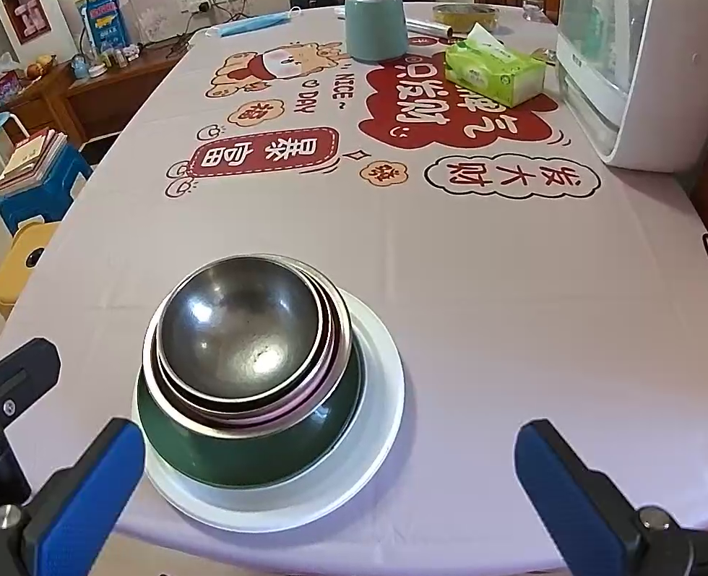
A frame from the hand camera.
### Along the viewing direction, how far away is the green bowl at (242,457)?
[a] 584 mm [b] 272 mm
b

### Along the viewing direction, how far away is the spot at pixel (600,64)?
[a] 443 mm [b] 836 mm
a

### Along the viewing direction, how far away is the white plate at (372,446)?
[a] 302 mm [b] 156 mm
a

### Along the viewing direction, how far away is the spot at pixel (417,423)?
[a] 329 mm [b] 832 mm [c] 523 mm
a

